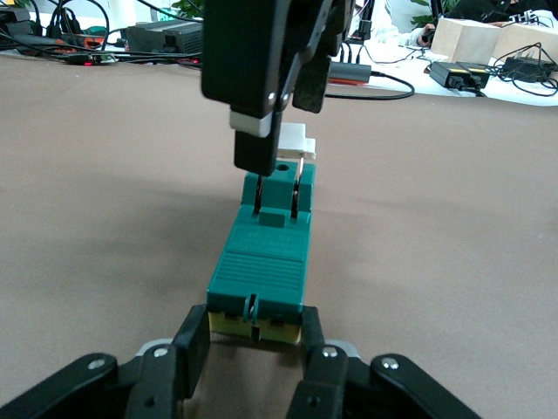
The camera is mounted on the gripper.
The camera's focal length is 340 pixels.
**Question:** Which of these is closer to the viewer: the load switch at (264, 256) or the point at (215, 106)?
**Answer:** the load switch at (264, 256)

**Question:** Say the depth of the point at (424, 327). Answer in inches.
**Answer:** 6.8 in

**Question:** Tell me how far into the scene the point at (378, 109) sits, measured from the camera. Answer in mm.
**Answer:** 479 mm

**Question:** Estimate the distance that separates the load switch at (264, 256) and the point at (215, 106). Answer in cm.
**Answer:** 33.5 cm

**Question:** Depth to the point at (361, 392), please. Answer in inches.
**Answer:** 4.2 in

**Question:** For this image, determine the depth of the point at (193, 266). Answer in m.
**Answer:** 0.200 m

